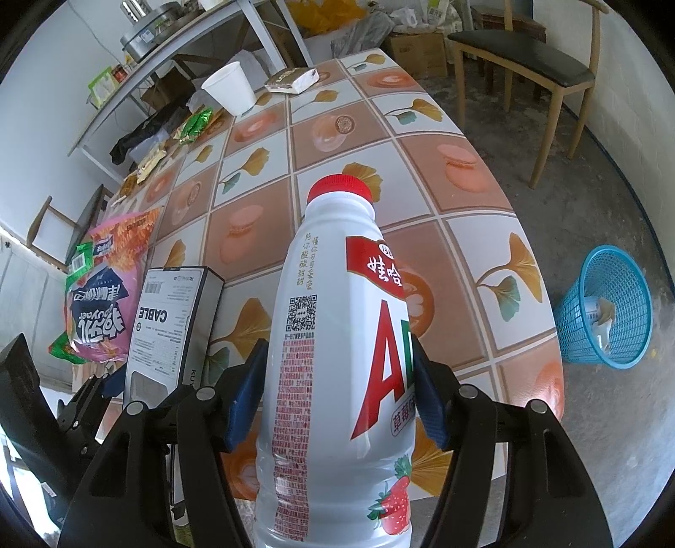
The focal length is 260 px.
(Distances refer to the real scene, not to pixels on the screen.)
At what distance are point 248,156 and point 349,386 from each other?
0.930 ft

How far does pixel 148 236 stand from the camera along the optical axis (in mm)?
247

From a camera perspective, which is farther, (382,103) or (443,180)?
(382,103)

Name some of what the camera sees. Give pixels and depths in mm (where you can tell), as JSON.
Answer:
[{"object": "blue mesh basket", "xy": [591, 337]}, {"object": "white strawberry milk bottle", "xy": [333, 337], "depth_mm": 87}, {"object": "wooden chair", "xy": [536, 68]}]

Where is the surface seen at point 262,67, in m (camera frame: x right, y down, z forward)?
(-0.389, -1.139, 1.011)

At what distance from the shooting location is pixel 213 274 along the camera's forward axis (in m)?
0.176

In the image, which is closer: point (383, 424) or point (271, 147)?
point (383, 424)

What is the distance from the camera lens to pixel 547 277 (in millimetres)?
518

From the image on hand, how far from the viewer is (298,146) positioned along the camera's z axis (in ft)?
0.805

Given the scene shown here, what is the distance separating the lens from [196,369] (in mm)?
157

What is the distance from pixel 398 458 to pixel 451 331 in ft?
0.255

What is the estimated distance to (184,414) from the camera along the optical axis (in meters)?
0.062

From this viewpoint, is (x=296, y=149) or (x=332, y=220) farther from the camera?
(x=296, y=149)

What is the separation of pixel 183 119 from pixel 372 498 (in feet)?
5.075

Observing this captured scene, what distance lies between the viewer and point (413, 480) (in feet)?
0.331

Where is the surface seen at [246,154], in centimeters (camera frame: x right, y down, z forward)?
(-10.6, -15.1, 27.6)

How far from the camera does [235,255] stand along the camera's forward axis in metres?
0.206

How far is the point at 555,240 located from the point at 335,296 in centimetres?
78.4
